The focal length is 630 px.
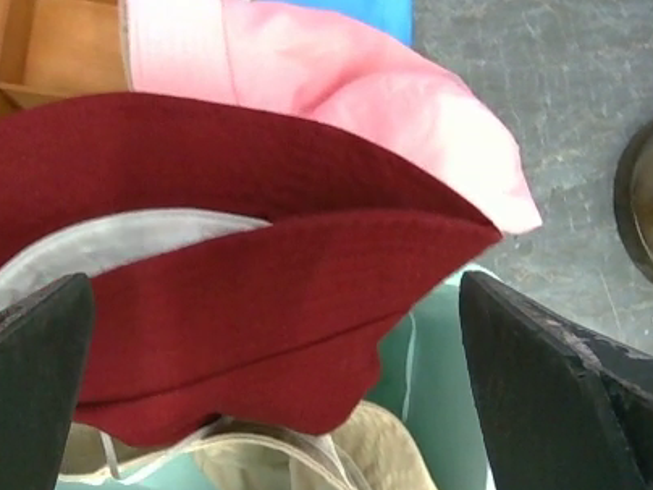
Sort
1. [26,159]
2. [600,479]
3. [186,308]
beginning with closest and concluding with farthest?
[600,479] → [186,308] → [26,159]

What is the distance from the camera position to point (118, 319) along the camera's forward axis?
0.630 ft

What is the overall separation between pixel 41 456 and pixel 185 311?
87 millimetres

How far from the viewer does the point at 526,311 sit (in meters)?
0.12

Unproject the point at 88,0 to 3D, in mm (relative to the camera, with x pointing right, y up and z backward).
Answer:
(-163, 167, -410)

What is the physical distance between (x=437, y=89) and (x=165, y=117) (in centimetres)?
18.8

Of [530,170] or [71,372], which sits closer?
[71,372]

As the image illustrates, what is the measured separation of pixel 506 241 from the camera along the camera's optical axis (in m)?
0.47

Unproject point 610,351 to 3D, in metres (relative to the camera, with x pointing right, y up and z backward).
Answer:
(0.043, -0.016, -0.099)

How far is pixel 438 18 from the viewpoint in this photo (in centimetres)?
47.2

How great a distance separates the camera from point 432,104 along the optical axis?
379 mm

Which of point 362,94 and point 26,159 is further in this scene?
point 362,94

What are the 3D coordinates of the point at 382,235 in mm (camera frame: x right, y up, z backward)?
(19, 4, -222)

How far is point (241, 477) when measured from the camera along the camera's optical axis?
41.0cm

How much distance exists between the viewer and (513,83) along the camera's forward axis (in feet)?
1.58

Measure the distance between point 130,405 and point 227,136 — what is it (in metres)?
0.12

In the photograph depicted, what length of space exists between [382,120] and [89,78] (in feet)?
0.65

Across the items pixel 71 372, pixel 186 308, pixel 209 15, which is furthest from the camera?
pixel 209 15

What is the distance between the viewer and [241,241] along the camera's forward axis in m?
0.19

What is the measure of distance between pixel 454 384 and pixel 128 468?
177 millimetres

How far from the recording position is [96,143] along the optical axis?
0.25 m

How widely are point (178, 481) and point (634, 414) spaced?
0.39 meters

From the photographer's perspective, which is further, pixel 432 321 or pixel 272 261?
pixel 432 321
